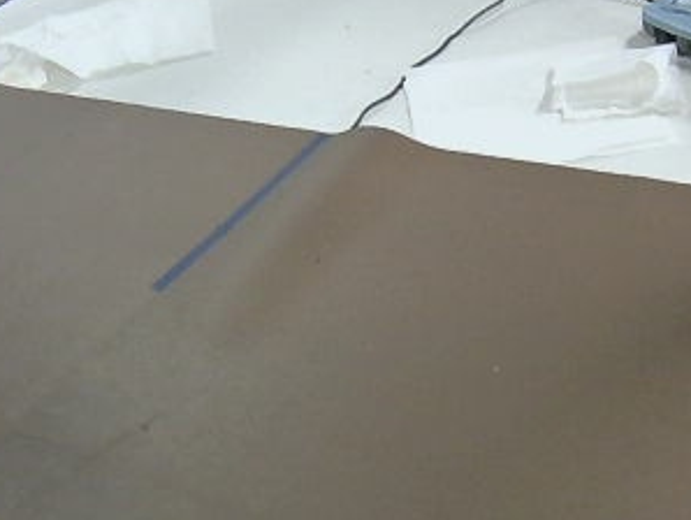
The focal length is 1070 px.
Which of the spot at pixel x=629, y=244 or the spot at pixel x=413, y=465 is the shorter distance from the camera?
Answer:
The spot at pixel x=413, y=465.
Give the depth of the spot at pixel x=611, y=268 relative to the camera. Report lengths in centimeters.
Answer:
52.0 cm.
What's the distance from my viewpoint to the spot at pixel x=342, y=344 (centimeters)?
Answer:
51.6 cm.
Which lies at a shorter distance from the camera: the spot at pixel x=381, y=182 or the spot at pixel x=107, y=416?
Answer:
The spot at pixel x=107, y=416.
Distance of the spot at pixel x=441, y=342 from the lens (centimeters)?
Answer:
50.5 cm.
